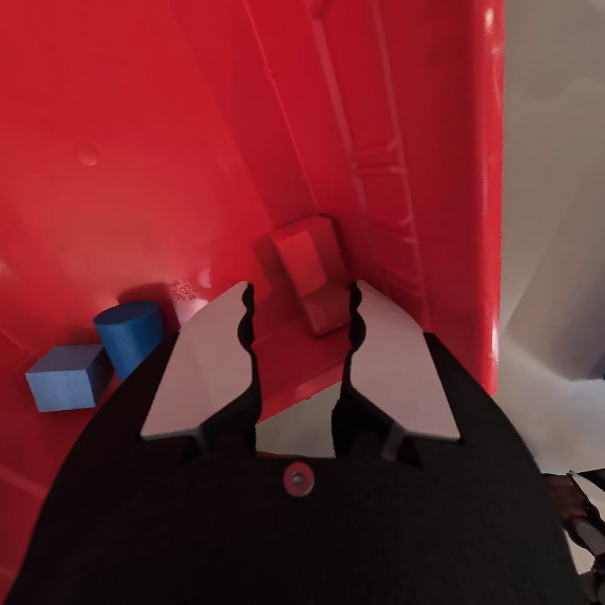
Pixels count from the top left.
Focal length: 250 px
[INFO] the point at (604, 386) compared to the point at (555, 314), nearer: The point at (555, 314).
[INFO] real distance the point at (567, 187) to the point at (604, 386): 0.307 m.
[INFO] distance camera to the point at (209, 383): 0.073 m.
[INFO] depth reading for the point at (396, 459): 0.066 m.
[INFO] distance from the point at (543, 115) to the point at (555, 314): 0.180 m.
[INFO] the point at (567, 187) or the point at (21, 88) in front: The point at (21, 88).
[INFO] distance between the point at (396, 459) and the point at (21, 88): 0.191 m.
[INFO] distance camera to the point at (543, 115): 0.159 m.
